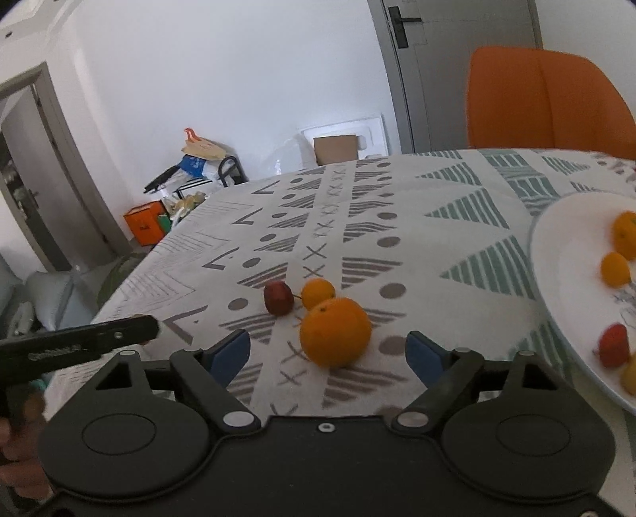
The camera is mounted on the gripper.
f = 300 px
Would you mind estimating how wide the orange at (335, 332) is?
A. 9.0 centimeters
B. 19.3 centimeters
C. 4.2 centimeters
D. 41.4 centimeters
C.
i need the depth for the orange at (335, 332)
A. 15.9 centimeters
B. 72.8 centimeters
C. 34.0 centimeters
A.
